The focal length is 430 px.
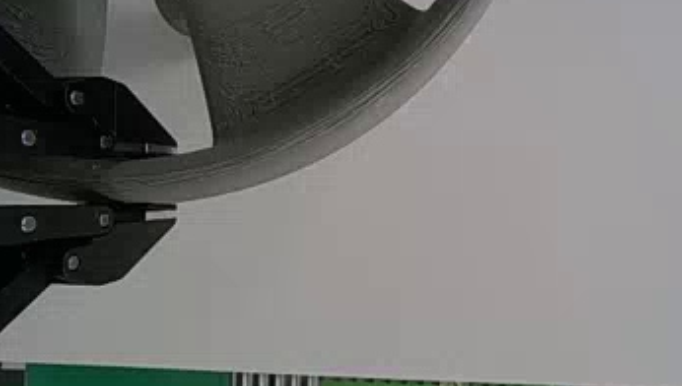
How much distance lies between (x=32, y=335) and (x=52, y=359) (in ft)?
0.086

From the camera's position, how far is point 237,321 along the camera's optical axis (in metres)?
0.364

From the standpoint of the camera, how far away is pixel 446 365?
1.195 feet

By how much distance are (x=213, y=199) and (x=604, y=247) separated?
1.089 feet

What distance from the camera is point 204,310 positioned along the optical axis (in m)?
0.363

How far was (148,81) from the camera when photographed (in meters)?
0.349

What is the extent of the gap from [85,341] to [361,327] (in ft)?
0.773

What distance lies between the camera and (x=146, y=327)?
365mm

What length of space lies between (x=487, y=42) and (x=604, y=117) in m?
0.117

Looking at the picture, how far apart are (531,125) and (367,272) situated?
0.184 m

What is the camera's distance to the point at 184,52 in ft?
1.139

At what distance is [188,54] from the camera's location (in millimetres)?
347

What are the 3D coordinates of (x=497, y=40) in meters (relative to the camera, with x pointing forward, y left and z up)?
(0.346, -0.130, 0.127)

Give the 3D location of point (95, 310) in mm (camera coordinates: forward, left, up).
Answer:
(364, 208, -100)

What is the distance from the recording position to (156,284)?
0.362 metres

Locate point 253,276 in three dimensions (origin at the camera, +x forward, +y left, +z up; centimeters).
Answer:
(36.1, 7.4, -7.0)

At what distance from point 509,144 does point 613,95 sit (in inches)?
3.83

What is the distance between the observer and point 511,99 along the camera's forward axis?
0.349 metres
